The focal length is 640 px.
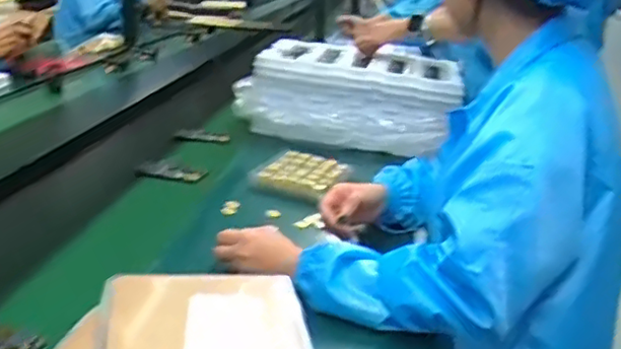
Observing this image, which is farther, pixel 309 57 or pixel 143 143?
pixel 143 143

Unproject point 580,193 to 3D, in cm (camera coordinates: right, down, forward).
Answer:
(30.8, 2.1, 73.0)

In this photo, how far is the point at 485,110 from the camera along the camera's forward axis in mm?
815

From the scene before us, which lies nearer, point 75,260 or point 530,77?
point 530,77

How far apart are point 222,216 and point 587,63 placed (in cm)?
55.8

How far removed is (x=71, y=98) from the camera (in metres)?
1.808

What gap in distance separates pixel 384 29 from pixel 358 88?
204 mm

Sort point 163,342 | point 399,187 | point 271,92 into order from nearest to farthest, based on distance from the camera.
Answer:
point 163,342
point 399,187
point 271,92

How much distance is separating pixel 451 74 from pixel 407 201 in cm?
51.6

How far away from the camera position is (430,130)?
1358 mm

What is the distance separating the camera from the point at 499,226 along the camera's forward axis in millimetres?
686

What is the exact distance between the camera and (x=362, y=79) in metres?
1.322

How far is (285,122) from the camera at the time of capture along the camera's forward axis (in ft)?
4.430

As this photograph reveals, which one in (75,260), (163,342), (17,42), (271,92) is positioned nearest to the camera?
(163,342)

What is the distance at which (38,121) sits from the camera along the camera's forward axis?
176.8 cm

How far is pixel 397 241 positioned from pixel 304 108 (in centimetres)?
43.6

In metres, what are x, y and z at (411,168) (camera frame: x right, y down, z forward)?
(0.168, -0.009, 1.064)

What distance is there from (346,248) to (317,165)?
1.393 feet

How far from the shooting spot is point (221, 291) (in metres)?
0.473

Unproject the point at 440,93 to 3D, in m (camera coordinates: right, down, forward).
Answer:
(0.267, -0.165, 1.311)

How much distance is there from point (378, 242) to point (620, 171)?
1.280ft

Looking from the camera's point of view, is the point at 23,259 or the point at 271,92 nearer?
the point at 271,92

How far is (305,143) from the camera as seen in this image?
1373mm
